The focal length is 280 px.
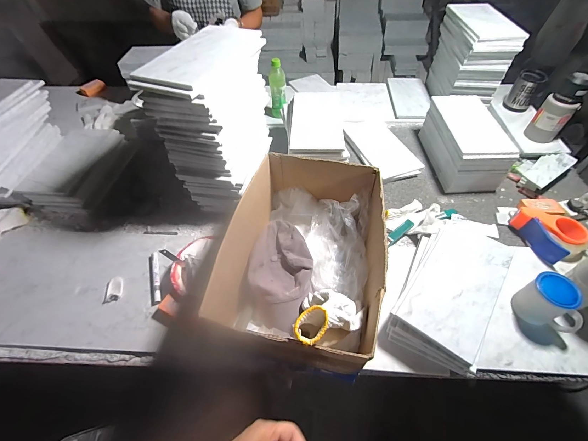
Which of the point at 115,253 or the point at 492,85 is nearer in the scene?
the point at 115,253

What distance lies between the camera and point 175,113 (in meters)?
0.627

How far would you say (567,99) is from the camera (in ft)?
2.838

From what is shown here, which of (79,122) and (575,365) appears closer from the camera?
(575,365)

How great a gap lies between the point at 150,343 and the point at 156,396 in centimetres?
17.4

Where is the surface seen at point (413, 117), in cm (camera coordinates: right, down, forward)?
(46.5, -39.6, 107.3)

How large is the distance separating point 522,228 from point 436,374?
484mm

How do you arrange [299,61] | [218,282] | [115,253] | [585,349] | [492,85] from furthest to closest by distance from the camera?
[299,61], [492,85], [115,253], [585,349], [218,282]

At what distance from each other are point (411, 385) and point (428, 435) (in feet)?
0.639

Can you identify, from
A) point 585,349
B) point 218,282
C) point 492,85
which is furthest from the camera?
point 492,85

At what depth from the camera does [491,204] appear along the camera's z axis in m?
0.827

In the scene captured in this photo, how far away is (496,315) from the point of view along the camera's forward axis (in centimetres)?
61.2

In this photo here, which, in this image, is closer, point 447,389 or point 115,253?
point 115,253

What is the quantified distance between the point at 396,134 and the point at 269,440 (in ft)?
3.413

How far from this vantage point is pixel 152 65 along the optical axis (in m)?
0.623

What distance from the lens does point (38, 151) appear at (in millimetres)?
959

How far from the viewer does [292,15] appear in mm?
2100

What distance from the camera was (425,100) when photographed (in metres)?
1.164

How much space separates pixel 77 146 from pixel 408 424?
1.692 m

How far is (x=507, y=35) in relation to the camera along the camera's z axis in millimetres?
866

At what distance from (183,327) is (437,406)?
1.223 meters

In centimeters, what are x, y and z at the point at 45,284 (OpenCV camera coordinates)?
(-62.9, 16.4, 72.8)

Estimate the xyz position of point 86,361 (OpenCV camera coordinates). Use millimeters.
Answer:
(-452, 308, 620)
